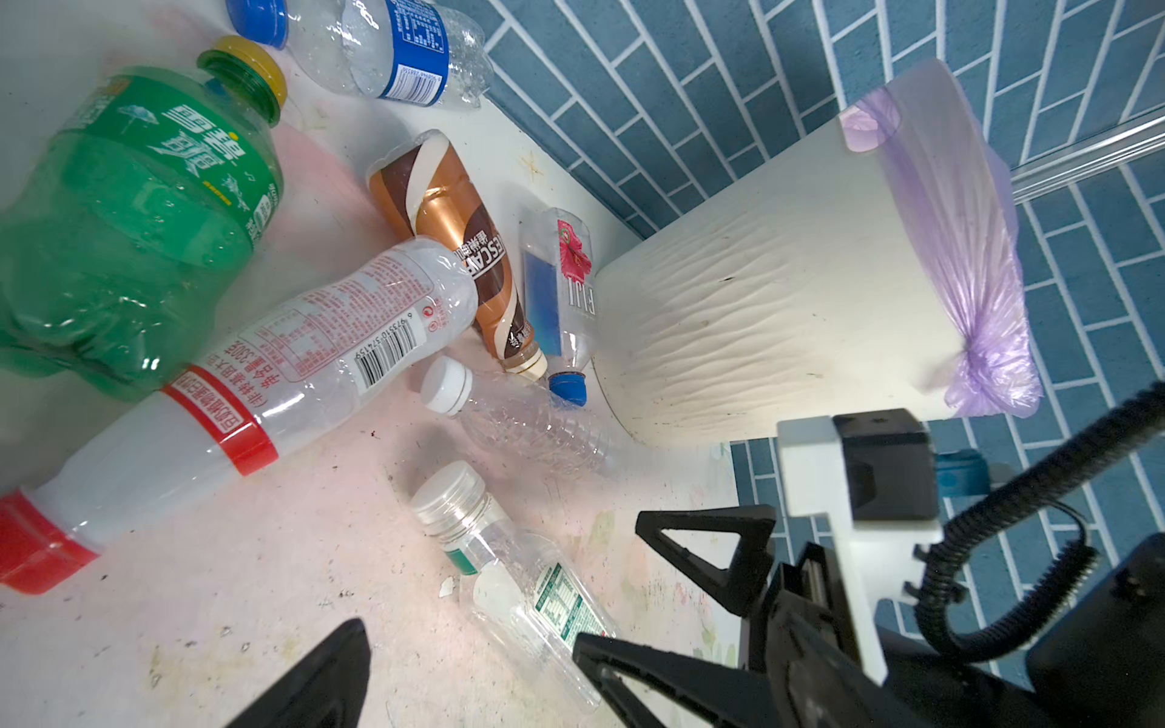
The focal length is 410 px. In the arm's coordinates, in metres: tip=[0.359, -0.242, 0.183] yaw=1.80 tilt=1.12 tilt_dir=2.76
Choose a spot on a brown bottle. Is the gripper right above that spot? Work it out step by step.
Brown bottle: pixel (426, 198)
Spot straight below the gripper: (290, 600)
Error right in the picture ≈ 0.010 m
Error up in the picture ≈ 0.204 m
Picture right, in the arm's axes = (cos(yaw), sin(yaw)) = (cos(1.80), sin(1.80)) = (-0.227, 0.974)
Picture up, in the arm's axes = (-sin(yaw), cos(yaw)) = (-0.974, -0.227)
Move = error right × picture right + error up × picture up = 0.010 × (-0.227, 0.974) + 0.204 × (-0.974, -0.227) = (-0.201, -0.037) m
Goal = tip + move = (0.359, -0.242) + (-0.201, -0.037) = (0.158, -0.279) m
Distance to move = √((-0.201)² + (-0.037)²) = 0.204 m
Lined up (within 0.02 m)? 0.204 ≥ 0.02, so no
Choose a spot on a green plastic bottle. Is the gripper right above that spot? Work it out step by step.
Green plastic bottle: pixel (135, 221)
Spot straight below the gripper: (290, 600)
Error right in the picture ≈ -0.090 m
Error up in the picture ≈ 0.119 m
Picture right, in the arm's axes = (cos(yaw), sin(yaw)) = (cos(1.80), sin(1.80)) = (-0.227, 0.974)
Picture up, in the arm's axes = (-sin(yaw), cos(yaw)) = (-0.974, -0.227)
Move = error right × picture right + error up × picture up = -0.090 × (-0.227, 0.974) + 0.119 × (-0.974, -0.227) = (-0.095, -0.115) m
Goal = tip + move = (0.359, -0.242) + (-0.095, -0.115) = (0.264, -0.357) m
Distance to move = √((-0.095)² + (-0.115)²) = 0.149 m
Lined up (within 0.02 m)? 0.149 ≥ 0.02, so no
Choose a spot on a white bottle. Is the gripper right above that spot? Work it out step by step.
White bottle: pixel (285, 377)
Spot straight below the gripper: (290, 600)
Error right in the picture ≈ -0.036 m
Error up in the picture ≈ 0.082 m
Picture right, in the arm's axes = (cos(yaw), sin(yaw)) = (cos(1.80), sin(1.80)) = (-0.227, 0.974)
Picture up, in the arm's axes = (-sin(yaw), cos(yaw)) = (-0.974, -0.227)
Move = error right × picture right + error up × picture up = -0.036 × (-0.227, 0.974) + 0.082 × (-0.974, -0.227) = (-0.072, -0.054) m
Goal = tip + move = (0.359, -0.242) + (-0.072, -0.054) = (0.287, -0.296) m
Distance to move = √((-0.072)² + (-0.054)²) = 0.090 m
Lined up (within 0.02 m)? 0.090 ≥ 0.02, so no
